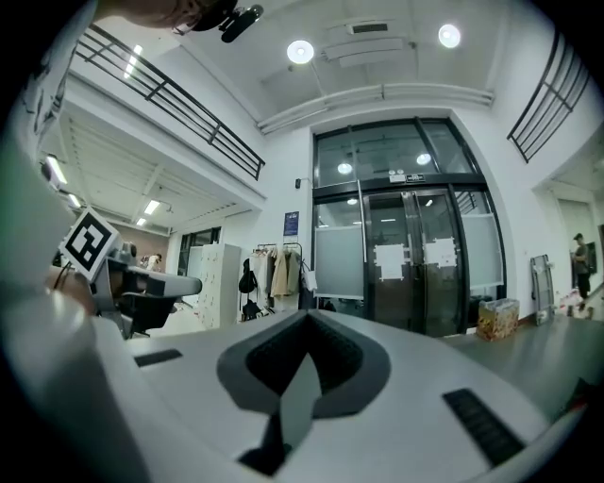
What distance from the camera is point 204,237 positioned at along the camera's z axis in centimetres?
450.0

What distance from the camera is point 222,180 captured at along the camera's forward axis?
2.132 meters

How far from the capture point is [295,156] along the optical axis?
10.268 feet

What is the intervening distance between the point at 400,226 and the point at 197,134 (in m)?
3.931

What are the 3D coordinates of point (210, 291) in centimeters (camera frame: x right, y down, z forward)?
(-197.9, 110.9, 252.8)

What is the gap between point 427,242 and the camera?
1.963m

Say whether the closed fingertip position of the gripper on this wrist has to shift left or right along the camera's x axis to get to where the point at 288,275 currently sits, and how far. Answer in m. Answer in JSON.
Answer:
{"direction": "left", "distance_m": 0.251}

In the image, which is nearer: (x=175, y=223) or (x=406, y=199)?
(x=406, y=199)

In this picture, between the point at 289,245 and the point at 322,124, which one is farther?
the point at 322,124

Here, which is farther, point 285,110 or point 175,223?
point 175,223

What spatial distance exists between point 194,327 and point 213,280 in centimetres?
117.5

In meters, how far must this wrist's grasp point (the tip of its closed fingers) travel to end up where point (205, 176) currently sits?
2.535

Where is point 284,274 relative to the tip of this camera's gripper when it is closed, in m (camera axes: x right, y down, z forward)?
(-0.304, 0.484, 1.886)

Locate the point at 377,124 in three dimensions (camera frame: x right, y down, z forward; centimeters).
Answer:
(185.6, -294.7, 286.0)

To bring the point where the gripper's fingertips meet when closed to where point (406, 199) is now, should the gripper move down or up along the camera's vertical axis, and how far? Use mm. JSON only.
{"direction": "up", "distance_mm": 759}

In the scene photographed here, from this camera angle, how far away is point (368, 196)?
8.392ft

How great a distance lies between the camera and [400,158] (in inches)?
98.83

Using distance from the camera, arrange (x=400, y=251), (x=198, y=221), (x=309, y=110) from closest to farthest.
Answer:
(x=400, y=251)
(x=309, y=110)
(x=198, y=221)

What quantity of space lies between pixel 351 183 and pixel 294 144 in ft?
6.106

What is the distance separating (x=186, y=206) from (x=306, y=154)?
3.628 meters

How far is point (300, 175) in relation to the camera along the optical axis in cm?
291.2

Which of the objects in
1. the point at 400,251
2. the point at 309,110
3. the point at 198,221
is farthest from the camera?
the point at 198,221

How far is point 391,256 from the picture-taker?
2182mm

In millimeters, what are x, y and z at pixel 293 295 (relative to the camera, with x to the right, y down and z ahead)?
(-226, 997, 2328)

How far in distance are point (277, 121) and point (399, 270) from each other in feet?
15.115

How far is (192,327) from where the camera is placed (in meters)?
2.230

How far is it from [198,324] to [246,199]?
300.6cm
